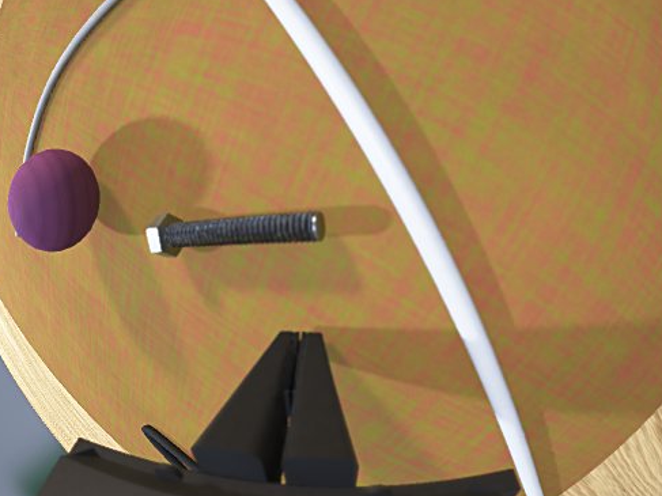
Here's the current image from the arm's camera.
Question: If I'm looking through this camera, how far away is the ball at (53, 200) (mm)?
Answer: approximately 81 mm

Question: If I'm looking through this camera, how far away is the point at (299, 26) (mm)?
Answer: approximately 68 mm

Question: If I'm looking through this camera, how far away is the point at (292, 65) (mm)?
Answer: approximately 77 mm

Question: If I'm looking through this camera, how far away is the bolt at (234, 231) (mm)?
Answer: approximately 85 mm

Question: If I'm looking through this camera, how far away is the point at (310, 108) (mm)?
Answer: approximately 79 mm

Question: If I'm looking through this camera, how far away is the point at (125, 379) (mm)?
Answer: approximately 142 mm

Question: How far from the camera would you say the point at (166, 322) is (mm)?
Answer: approximately 117 mm

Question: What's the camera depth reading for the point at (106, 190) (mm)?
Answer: approximately 110 mm

